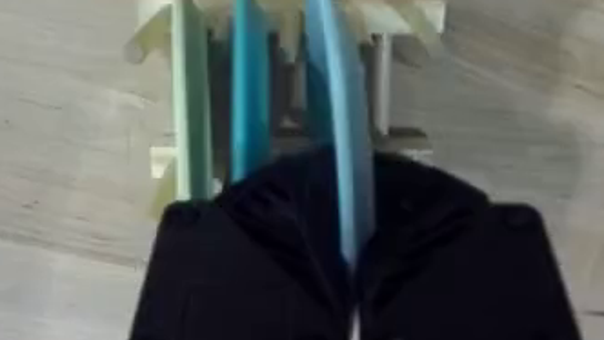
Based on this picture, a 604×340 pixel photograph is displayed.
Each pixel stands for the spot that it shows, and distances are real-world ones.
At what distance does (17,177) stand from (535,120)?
0.798 feet

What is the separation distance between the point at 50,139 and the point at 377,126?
0.150m

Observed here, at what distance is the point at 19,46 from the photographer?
294mm

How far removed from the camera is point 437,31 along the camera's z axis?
0.897 feet

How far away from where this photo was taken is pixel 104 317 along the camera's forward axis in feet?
1.163

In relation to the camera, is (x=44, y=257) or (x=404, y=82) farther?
(x=44, y=257)

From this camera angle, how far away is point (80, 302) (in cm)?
35.1

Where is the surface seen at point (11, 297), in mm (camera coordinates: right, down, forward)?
(-145, 63, 350)

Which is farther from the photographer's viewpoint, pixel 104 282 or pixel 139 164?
pixel 104 282

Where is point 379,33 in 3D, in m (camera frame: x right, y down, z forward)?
(0.033, -0.058, 0.278)

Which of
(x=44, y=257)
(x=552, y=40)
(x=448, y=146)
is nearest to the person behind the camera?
(x=552, y=40)

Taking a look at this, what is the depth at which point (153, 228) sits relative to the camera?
13.31 inches

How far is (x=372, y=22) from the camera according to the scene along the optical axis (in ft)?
0.888

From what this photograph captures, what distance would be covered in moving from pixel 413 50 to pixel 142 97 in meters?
0.123

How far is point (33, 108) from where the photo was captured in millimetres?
306

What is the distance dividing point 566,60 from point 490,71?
0.035 meters

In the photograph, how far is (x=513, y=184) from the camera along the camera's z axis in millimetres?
317
